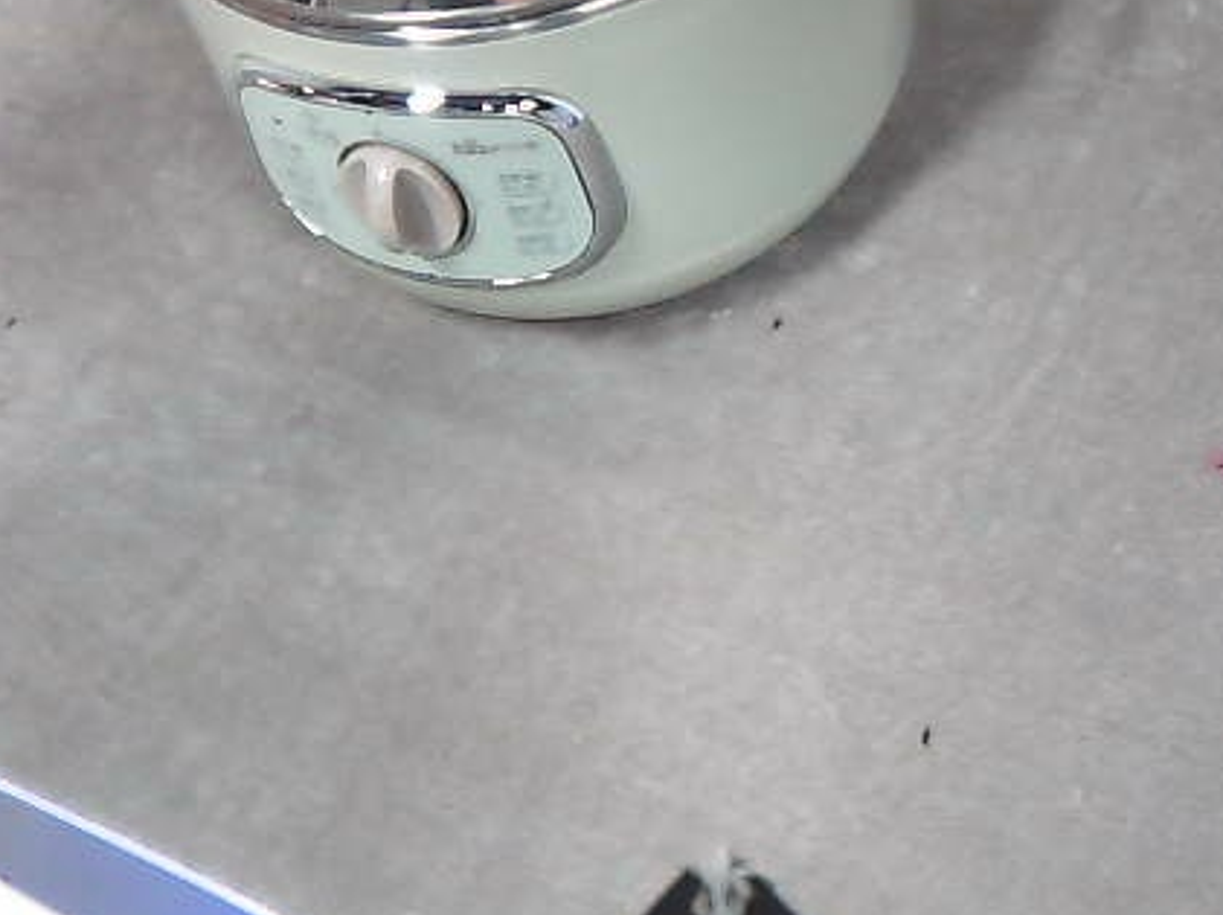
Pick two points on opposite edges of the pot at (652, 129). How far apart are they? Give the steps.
True size ≈ 20.5 cm
Edge pixels: (248, 136), (875, 136)
Apparent size = 875 − 248 = 627 px
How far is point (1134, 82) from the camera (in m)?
0.49
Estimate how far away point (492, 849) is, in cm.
39.5
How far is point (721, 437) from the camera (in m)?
0.45
